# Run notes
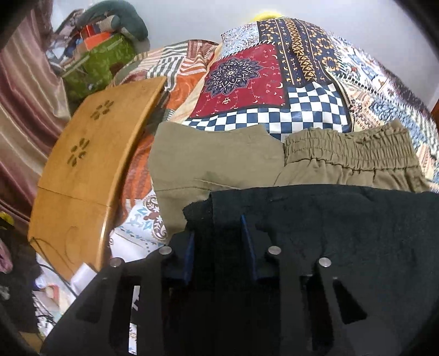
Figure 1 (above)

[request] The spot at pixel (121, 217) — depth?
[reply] 24.4 centimeters
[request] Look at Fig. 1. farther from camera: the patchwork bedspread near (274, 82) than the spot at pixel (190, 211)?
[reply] Yes
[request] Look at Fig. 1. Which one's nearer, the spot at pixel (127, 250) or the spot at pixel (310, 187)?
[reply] The spot at pixel (127, 250)
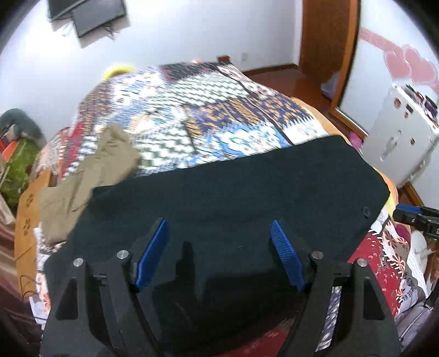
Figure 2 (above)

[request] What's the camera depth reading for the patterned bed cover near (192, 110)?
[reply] 33.7 centimeters
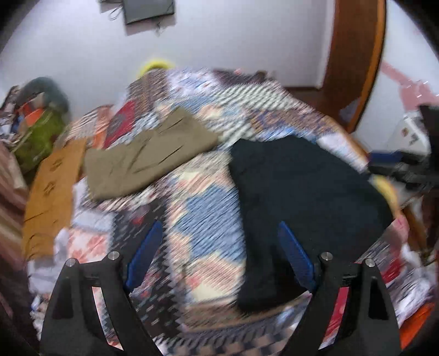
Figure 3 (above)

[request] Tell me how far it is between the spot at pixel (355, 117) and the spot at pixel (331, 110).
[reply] 57.7 centimeters
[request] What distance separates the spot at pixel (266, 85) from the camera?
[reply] 58.7 centimeters
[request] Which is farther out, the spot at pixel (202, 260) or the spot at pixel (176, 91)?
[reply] The spot at pixel (176, 91)
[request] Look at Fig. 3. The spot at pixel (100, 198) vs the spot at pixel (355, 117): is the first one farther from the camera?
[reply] No
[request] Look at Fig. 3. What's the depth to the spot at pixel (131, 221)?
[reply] 28.0 centimeters
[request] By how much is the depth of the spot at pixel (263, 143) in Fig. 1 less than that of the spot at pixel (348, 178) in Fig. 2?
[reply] 5.0 centimeters
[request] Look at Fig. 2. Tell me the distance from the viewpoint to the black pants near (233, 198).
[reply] 18.3 centimeters
